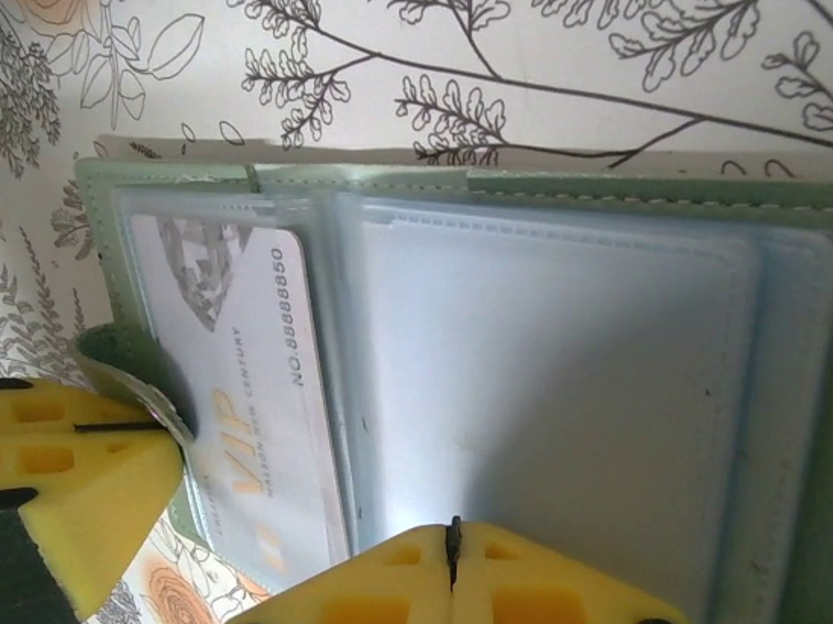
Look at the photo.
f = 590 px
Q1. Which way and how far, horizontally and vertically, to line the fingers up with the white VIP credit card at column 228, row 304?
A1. Relative to where the gripper currently aims, the white VIP credit card at column 228, row 304 lies 42 millimetres left and 28 millimetres up.

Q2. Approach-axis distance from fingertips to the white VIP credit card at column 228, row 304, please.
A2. The approach depth from the fingertips to the white VIP credit card at column 228, row 304 is about 35 millimetres.

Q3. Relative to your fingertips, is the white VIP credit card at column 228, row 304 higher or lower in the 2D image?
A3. In the 2D image, the white VIP credit card at column 228, row 304 appears higher than the fingertips.

